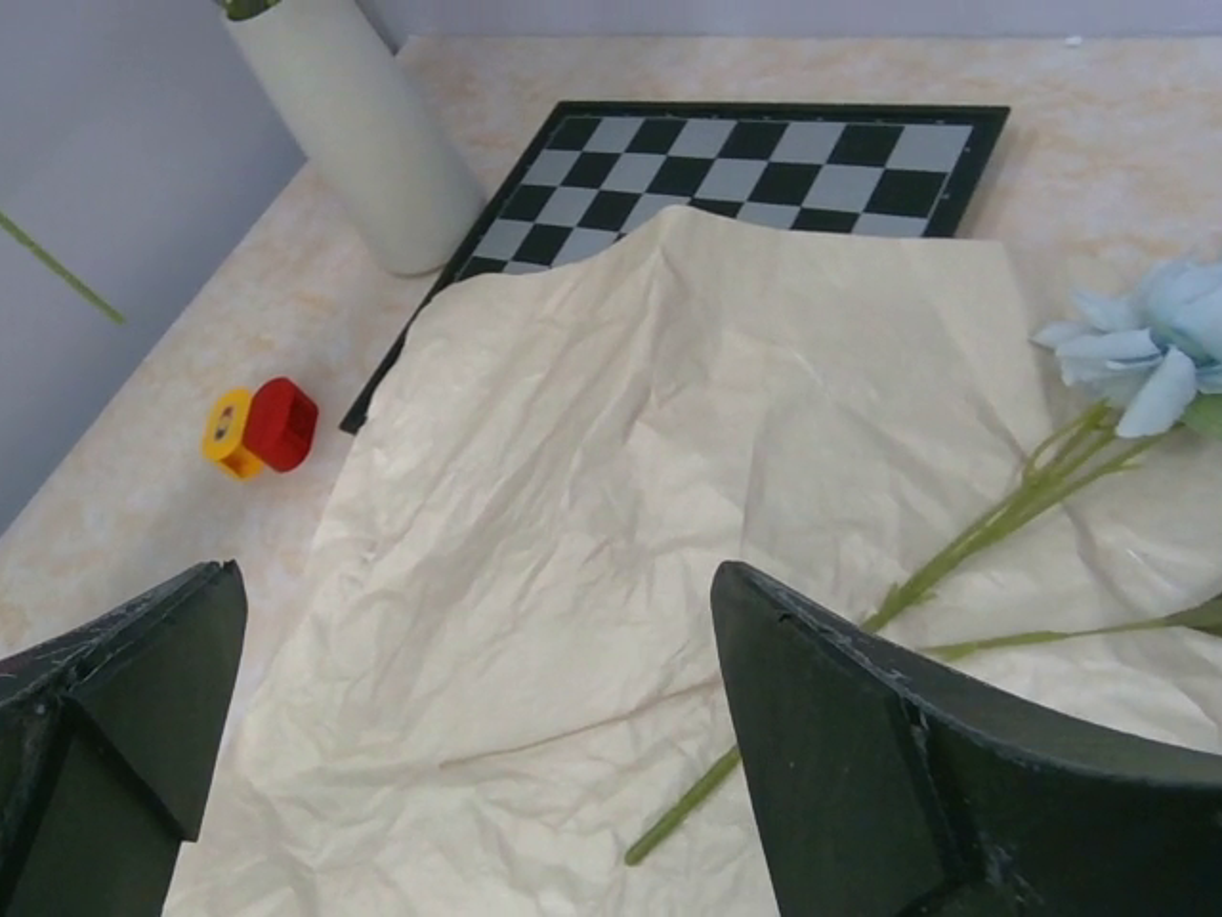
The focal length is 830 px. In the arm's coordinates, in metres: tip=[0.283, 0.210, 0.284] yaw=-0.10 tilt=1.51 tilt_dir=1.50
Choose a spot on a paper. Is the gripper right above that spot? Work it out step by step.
Paper: at (747, 392)
Where the gripper would land: (742, 858)
Gap right in the image ~ 0.047 m
Gap up in the image ~ 0.205 m
Image right, in the arm's axes = (cos(yaw), sin(yaw)) = (cos(-0.10), sin(-0.10)) = (0.995, -0.100)
Image up, in the arm's axes = (-sin(yaw), cos(yaw)) = (0.100, 0.995)
Move = gap right * image right + gap up * image up = 0.047 * (0.995, -0.100) + 0.205 * (0.100, 0.995) = (0.067, 0.199) m
Target = tip + move = (0.283, 0.210) + (0.067, 0.199) = (0.350, 0.409) m
Length of the move = sqrt(0.067**2 + 0.199**2) = 0.210 m
Lined up (within 0.02 m)? 0.210 >= 0.02, so no
